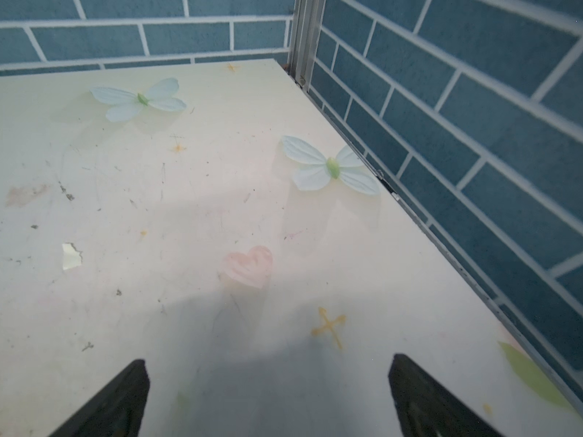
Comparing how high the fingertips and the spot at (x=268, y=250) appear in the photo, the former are lower.
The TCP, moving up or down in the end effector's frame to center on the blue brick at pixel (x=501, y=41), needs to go 0.12 metres up.
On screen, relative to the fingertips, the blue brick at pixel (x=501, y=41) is higher.
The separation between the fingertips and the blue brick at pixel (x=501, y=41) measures 0.28 metres.
